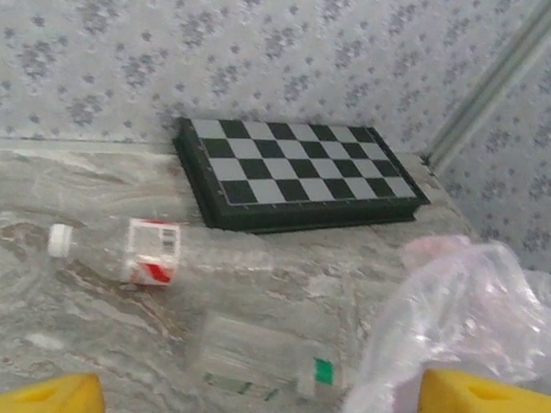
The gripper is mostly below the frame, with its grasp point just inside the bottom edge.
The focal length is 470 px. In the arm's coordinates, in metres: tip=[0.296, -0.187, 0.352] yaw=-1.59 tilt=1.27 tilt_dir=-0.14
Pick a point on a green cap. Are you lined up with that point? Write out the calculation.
Green cap: at (324, 372)
Where the gripper would land if lowered vertically: below the image
Offset right in the image ≈ 0.174 m
Offset up in the image ≈ 0.179 m
Image right, in the arm's axes = (cos(yaw), sin(yaw)) = (cos(-1.59), sin(-1.59)) = (-0.019, -1.000)
Image up, in the arm's axes = (-sin(yaw), cos(yaw)) = (1.000, -0.019)
Move = offset right × image right + offset up × image up = 0.174 × (-0.019, -1.000) + 0.179 × (1.000, -0.019) = (0.176, -0.177) m
Target = tip + move = (0.296, -0.187) + (0.176, -0.177) = (0.472, -0.364) m
Distance to move = √(0.176² + (-0.177)²) = 0.250 m
Lined up (within 0.02 m)? 0.250 ≥ 0.02, so no
